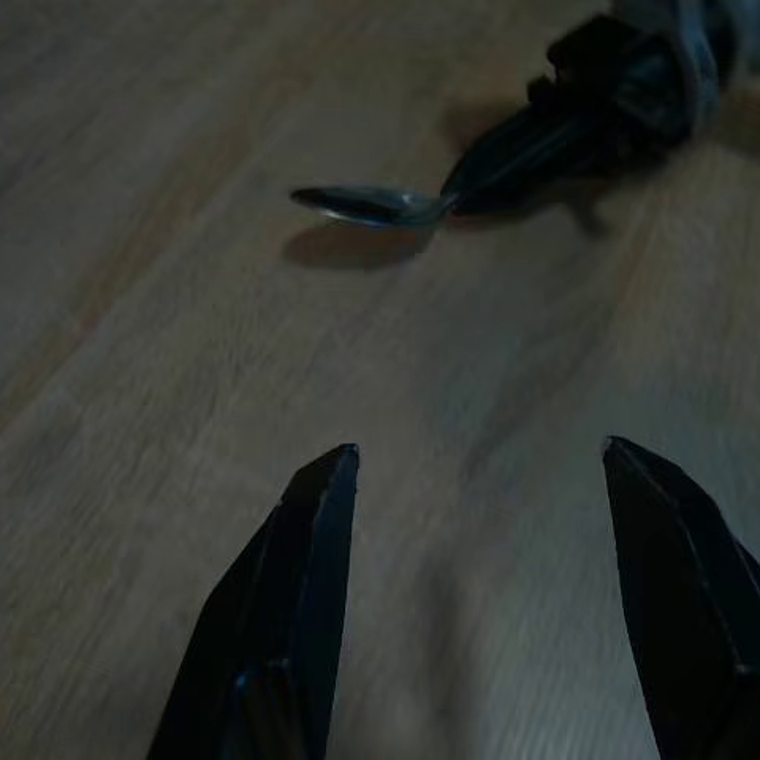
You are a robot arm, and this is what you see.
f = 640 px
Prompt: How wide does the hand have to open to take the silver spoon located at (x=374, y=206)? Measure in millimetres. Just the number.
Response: 17

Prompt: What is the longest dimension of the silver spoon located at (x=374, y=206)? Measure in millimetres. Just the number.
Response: 65

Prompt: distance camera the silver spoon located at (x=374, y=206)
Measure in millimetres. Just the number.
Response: 264

